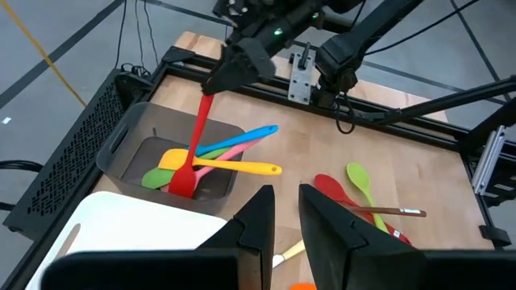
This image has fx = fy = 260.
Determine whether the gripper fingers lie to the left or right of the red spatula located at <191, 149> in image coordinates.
Right

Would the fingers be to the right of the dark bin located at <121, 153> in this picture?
Yep

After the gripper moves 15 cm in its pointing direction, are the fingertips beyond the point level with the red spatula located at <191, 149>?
Nope

